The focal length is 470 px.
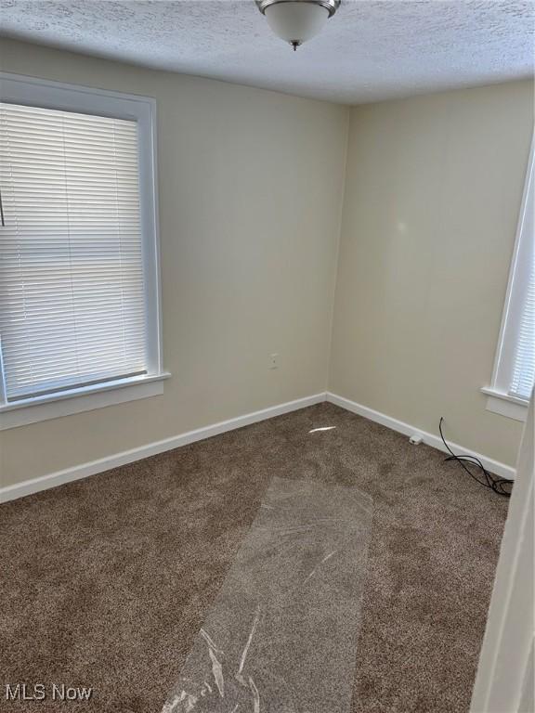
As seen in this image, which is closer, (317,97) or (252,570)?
(252,570)

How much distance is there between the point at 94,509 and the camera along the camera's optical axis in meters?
2.49

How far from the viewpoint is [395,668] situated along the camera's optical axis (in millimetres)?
1674

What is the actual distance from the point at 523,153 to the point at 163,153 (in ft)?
6.59

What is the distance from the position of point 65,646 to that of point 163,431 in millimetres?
1499

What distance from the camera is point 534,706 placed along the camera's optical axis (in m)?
0.39

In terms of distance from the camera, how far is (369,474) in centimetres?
292

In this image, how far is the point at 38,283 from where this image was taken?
7.87 ft

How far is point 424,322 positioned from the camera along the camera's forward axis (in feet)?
10.5

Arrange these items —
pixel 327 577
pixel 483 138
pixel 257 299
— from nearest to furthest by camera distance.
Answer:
pixel 327 577
pixel 483 138
pixel 257 299

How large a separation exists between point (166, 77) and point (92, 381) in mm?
1741

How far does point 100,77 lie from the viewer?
237 centimetres

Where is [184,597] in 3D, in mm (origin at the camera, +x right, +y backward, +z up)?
(-345, -1945, -1001)

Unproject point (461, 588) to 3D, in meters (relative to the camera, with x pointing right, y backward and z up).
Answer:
(0.85, -2.05, -1.01)

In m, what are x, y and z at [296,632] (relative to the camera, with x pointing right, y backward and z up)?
(0.11, -1.80, -1.06)

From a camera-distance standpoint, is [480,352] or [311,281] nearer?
[480,352]

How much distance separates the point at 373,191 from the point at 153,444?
2.35 m

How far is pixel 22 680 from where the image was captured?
159 centimetres

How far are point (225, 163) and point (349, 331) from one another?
160cm

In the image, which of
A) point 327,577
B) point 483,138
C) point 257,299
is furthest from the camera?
point 257,299

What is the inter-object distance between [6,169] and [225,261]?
1.32 meters

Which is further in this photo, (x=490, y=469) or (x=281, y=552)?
(x=490, y=469)

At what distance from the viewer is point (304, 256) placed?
3510 mm
